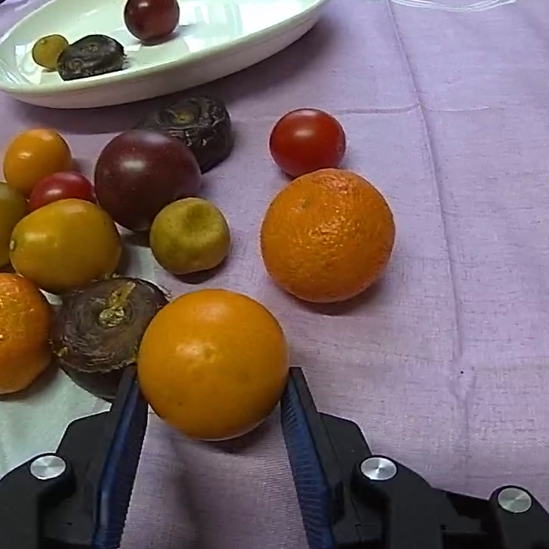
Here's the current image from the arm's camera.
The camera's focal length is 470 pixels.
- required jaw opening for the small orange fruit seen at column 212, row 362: 3.6cm
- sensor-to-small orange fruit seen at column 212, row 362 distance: 10.0cm
